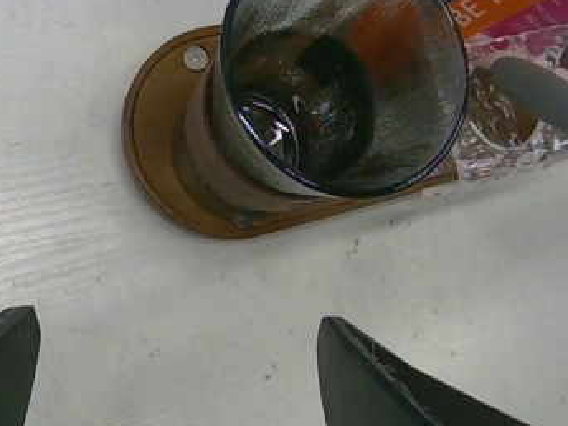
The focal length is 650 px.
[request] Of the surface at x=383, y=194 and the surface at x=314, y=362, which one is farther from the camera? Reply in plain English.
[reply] Farther: the surface at x=314, y=362
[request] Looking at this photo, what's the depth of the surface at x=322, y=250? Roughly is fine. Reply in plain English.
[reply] The camera is 34 cm from the surface at x=322, y=250.
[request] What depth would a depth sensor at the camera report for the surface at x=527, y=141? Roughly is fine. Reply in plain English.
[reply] Its depth is about 27 cm.
